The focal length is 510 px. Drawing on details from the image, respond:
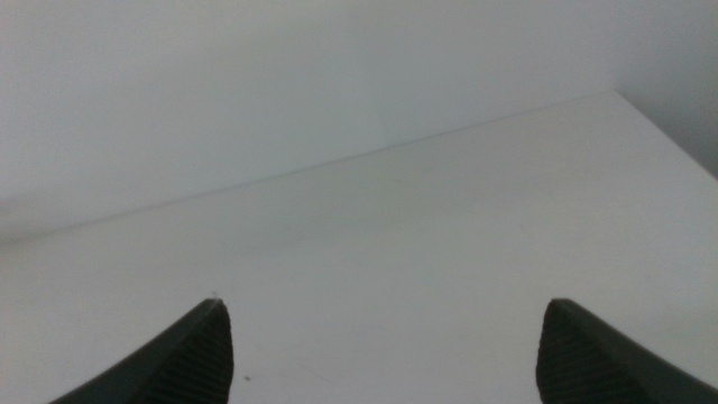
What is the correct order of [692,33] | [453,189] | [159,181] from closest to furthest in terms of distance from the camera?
[453,189], [692,33], [159,181]

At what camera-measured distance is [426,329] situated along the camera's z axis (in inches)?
14.24

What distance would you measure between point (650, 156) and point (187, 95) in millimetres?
517

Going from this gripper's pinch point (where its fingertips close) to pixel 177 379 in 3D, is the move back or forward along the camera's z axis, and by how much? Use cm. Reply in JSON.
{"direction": "back", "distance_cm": 3.0}

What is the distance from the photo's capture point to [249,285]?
0.468 metres

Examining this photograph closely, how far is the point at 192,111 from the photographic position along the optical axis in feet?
2.120

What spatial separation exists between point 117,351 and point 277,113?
0.334m

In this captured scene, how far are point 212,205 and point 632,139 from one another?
1.573ft

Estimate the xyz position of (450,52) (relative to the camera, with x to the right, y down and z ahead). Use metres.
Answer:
(0.106, -0.173, 0.590)

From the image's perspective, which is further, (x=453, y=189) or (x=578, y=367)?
(x=453, y=189)

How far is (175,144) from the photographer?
26.49 inches

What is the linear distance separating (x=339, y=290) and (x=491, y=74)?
0.334 m

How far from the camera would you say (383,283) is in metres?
0.418

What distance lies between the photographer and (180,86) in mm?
629

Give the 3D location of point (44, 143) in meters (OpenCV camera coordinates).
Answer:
(-0.419, -0.078, 0.680)

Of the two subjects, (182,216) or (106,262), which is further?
(182,216)

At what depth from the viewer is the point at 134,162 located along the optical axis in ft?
2.264

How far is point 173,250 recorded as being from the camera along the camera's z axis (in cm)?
56.6

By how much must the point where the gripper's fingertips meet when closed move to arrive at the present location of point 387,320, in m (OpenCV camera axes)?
(0.015, 0.057, 0.262)

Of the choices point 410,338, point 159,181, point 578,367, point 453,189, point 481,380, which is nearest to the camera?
point 578,367

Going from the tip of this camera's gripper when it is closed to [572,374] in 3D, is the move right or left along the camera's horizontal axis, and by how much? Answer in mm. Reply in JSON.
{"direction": "right", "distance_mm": 36}

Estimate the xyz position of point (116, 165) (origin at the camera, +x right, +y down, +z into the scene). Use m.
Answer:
(-0.330, -0.049, 0.693)

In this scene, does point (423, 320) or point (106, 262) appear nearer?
point (423, 320)

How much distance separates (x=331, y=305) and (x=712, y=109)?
1.729 feet

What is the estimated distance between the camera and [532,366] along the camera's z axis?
311 millimetres

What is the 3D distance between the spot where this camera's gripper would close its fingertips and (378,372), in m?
0.237

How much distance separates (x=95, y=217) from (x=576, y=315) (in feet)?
2.516
